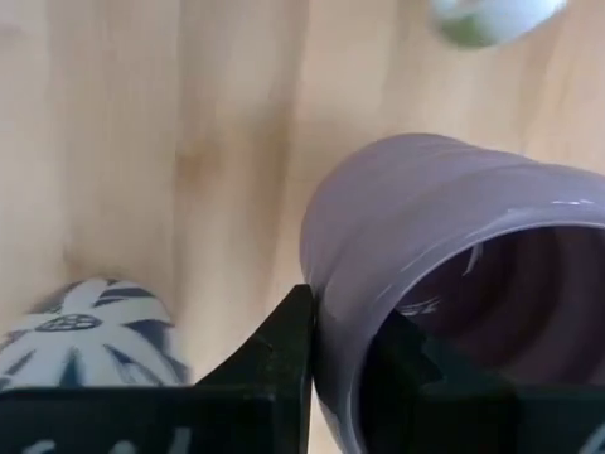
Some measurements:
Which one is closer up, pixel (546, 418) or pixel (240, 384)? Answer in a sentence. Between pixel (546, 418) and pixel (240, 384), the lens is nearest to pixel (546, 418).
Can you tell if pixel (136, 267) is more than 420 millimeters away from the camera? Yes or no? No
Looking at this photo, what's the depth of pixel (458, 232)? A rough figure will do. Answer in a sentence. From where the picture was taken, pixel (458, 232) is about 74 millimeters away.
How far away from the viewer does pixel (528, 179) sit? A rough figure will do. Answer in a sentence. Seen from the camera, pixel (528, 179) lies at a depth of 78 millimeters.
